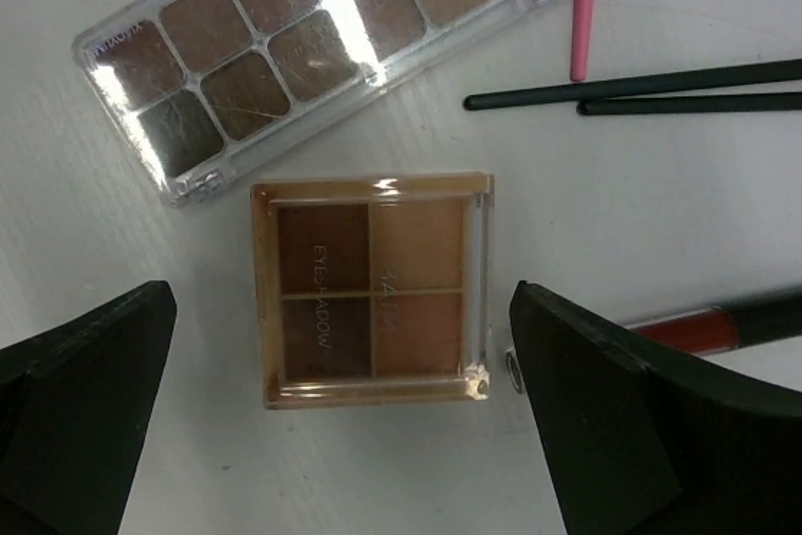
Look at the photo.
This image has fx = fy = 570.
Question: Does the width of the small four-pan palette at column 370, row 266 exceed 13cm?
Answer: No.

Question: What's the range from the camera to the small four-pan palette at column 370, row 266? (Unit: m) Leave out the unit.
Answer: 0.162

